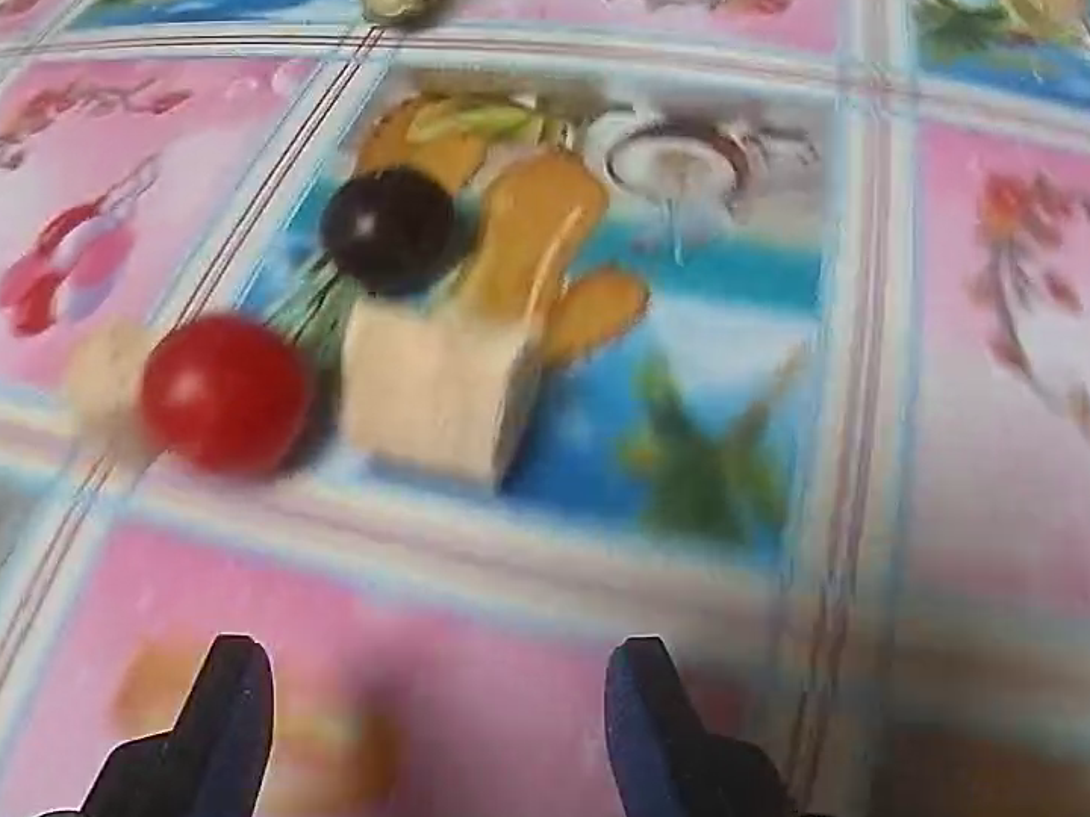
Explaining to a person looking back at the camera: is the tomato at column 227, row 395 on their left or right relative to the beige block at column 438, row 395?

Right.

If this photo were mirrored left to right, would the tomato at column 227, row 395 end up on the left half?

No.

